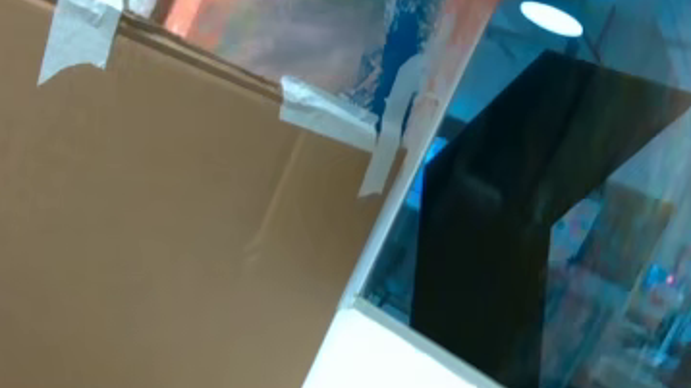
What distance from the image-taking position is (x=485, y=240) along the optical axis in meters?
0.831

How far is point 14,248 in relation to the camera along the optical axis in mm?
491

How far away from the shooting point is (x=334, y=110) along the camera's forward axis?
716mm

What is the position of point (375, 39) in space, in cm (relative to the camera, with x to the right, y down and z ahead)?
(3.4, -17.5, 72.7)

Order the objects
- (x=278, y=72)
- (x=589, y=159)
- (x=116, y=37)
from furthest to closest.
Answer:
(x=589, y=159) > (x=278, y=72) > (x=116, y=37)

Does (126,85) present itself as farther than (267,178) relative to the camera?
No

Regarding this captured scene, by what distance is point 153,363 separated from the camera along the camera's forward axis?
654 millimetres

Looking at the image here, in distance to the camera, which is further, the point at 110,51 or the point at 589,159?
the point at 589,159

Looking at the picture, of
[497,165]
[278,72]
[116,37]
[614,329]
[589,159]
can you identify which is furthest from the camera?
[497,165]

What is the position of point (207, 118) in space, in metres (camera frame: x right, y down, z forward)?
(-0.127, -0.068, 0.585)

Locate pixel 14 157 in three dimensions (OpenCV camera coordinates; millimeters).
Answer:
(-243, -26, 466)

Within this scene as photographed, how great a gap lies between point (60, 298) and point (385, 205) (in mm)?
459

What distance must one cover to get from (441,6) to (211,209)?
15.35 inches

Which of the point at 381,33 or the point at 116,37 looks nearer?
the point at 116,37

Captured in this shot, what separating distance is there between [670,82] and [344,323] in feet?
1.719

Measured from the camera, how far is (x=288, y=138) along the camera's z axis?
2.225 ft

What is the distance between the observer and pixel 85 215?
529mm

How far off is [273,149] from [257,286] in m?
0.171

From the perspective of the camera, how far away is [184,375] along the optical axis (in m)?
0.698

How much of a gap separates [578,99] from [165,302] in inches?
21.78

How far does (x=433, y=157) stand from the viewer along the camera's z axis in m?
0.893

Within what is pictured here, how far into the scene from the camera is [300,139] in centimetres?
69.3

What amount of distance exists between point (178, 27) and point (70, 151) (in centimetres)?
13.6
